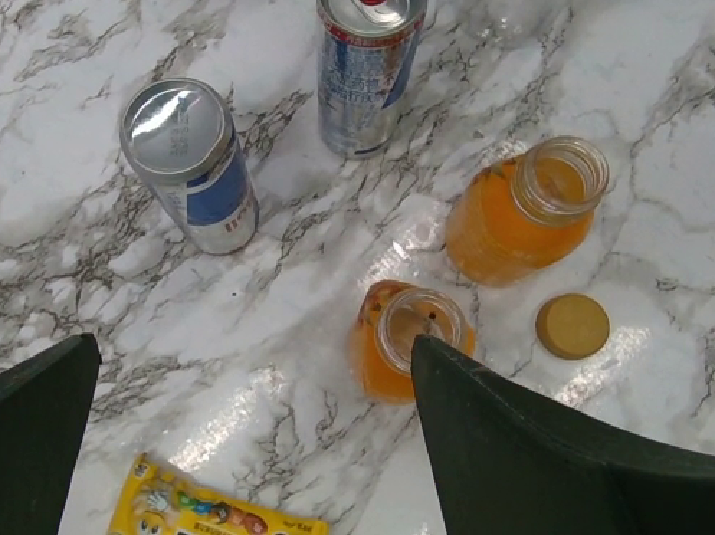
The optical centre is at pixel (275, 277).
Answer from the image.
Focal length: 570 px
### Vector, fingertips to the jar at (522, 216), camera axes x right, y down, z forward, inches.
4.9, -1.9, 4.8

